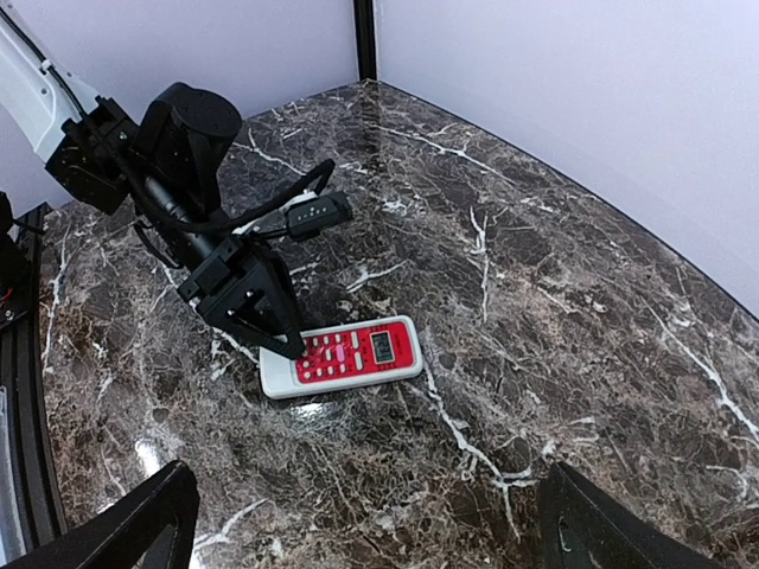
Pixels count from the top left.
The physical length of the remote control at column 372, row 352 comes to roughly 13.4 centimetres.
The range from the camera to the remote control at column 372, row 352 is 33.1 centimetres.
